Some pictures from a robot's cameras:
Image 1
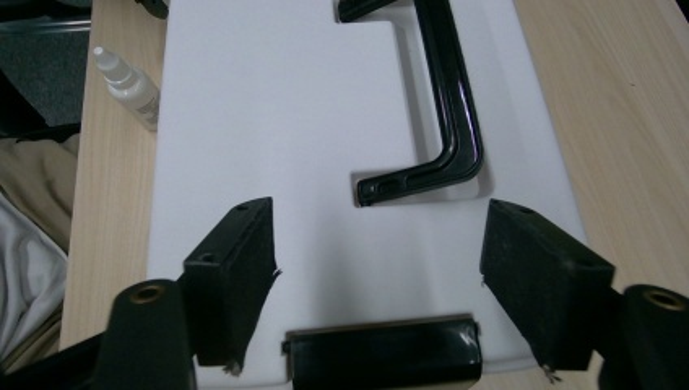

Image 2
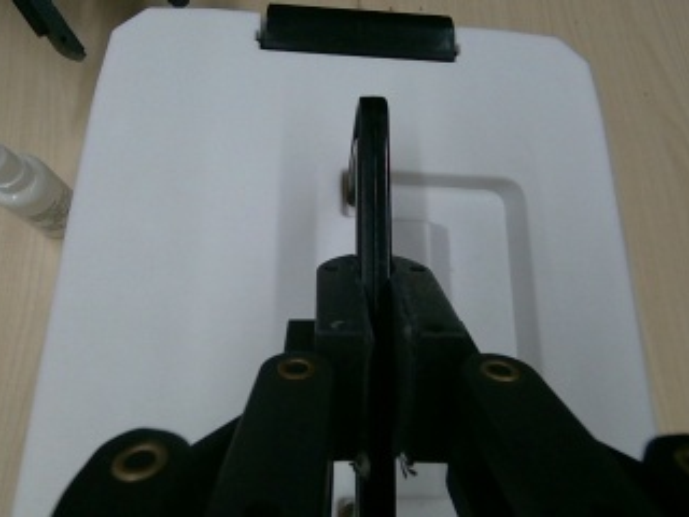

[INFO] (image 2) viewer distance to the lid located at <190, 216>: 14.6 cm
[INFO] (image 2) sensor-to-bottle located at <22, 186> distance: 22.4 cm
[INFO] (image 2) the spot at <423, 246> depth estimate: 15.6 cm
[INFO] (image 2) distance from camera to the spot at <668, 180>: 34.3 cm
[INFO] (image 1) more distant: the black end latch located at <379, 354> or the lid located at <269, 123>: the lid
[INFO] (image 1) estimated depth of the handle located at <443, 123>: 13.7 cm
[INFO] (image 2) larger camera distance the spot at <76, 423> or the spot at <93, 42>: the spot at <93, 42>
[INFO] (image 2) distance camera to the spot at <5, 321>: 25.9 cm
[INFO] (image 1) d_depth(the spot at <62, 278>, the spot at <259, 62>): 18.9 cm
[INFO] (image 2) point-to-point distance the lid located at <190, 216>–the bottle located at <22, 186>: 13.8 cm
